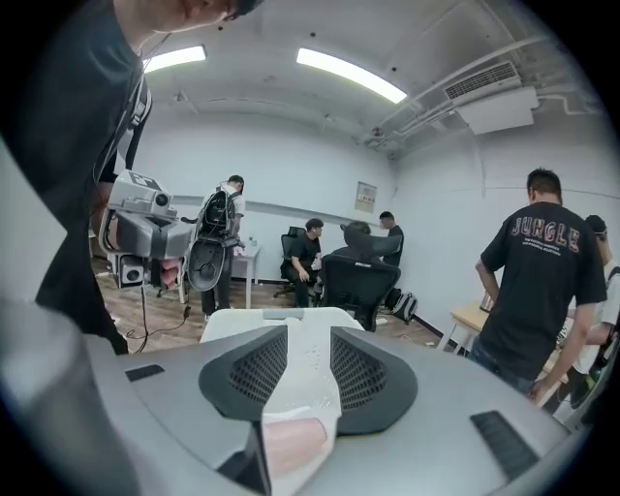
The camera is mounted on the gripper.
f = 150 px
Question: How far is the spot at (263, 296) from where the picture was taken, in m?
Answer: The depth is 2.202 m.

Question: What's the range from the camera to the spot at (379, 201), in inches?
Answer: It's 110.0 in away.

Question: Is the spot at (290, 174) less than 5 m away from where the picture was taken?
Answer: Yes

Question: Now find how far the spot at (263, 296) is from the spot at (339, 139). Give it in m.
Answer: Approximately 3.123 m.

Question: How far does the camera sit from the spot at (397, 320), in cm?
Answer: Maybe 202.1 cm.

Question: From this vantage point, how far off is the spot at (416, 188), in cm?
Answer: That's 223.6 cm.

